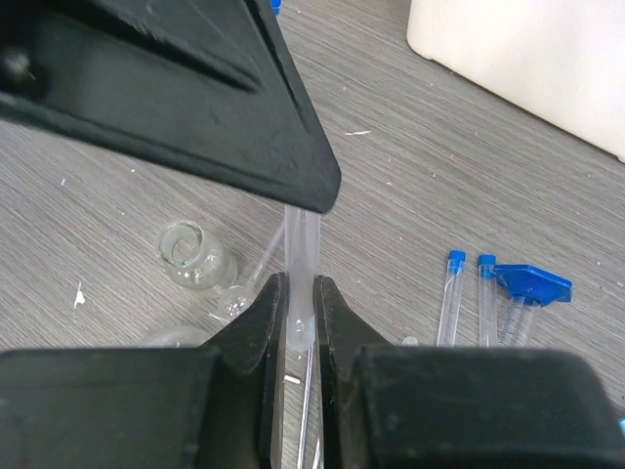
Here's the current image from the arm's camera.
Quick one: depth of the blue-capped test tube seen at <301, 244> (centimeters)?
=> 13.6 cm
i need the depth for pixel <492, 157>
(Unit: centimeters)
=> 35.5 cm
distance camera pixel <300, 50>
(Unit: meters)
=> 0.412 m
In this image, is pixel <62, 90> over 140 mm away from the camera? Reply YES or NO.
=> NO
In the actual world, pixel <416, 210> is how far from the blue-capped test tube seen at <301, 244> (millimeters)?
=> 229 mm
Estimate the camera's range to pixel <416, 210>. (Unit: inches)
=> 13.4 in
